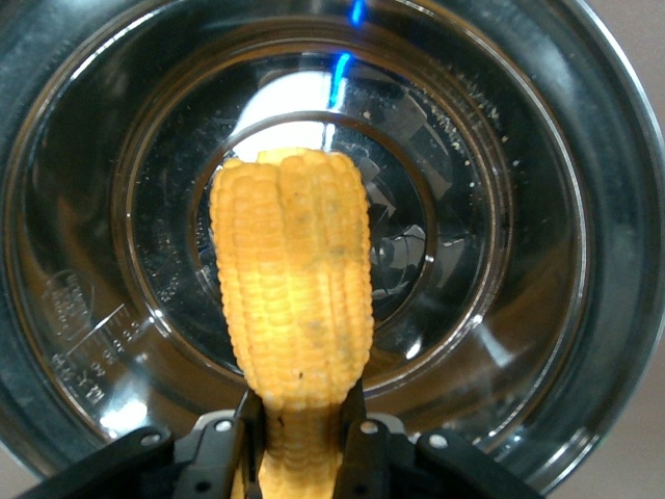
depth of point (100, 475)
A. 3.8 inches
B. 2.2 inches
A.
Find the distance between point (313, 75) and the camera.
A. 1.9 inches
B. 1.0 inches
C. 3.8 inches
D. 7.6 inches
D.
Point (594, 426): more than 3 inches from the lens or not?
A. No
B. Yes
B.
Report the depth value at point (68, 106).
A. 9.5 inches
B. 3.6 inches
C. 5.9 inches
C.
